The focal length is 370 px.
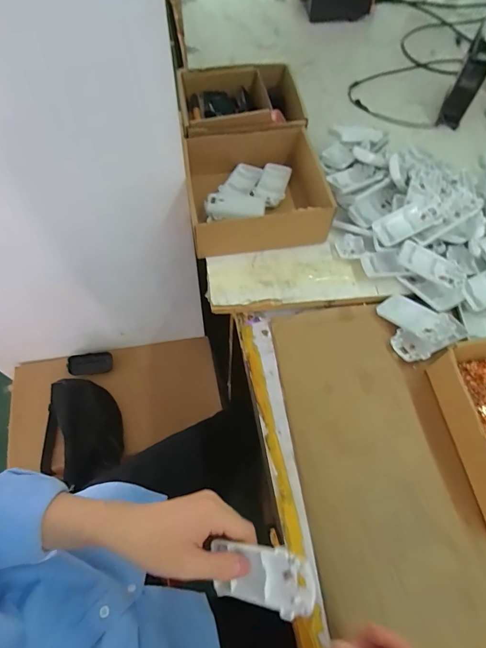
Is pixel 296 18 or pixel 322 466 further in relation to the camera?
pixel 296 18

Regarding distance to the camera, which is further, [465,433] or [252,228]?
[252,228]

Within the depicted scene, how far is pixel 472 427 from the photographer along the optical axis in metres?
0.429

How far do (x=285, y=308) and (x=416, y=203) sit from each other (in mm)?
234

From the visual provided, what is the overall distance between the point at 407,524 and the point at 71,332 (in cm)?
77.0

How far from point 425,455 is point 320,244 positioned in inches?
13.24

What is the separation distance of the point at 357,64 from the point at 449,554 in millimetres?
956

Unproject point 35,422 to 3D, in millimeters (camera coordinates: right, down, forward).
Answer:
(-522, 251, 872)

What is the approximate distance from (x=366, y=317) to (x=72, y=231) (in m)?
0.491

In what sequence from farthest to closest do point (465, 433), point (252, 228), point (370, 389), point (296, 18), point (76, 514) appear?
point (296, 18) → point (252, 228) → point (370, 389) → point (465, 433) → point (76, 514)

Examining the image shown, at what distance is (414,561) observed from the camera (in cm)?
38.4

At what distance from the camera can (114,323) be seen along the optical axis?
85.0 cm

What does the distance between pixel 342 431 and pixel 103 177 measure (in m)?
0.488

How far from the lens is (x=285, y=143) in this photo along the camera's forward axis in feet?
2.122

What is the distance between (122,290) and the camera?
2.485ft

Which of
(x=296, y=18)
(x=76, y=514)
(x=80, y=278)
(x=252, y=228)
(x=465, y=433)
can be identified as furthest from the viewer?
(x=296, y=18)

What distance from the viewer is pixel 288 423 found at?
487mm

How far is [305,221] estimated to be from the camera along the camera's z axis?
553 millimetres

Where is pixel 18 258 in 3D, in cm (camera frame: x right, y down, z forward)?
(-39.8, -11.3, 63.9)

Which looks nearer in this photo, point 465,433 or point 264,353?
point 465,433

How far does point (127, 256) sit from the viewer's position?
69.0cm

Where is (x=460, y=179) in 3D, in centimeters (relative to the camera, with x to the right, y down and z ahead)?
(33.8, -22.0, 62.3)

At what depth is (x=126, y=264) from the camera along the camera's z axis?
704 millimetres
